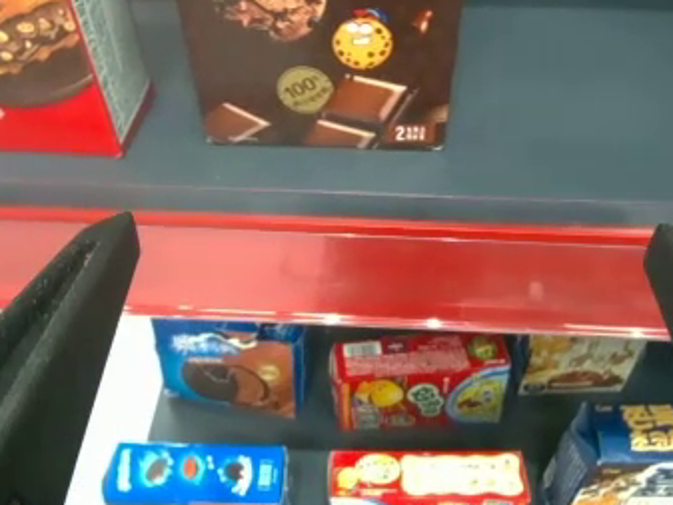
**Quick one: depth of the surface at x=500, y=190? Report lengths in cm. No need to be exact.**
22

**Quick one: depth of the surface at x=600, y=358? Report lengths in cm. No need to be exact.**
55

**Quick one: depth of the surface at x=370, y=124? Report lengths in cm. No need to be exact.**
23

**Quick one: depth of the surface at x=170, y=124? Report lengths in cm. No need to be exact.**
24

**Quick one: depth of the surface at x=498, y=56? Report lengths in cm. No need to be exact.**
27

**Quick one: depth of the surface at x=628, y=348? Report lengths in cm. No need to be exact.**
55

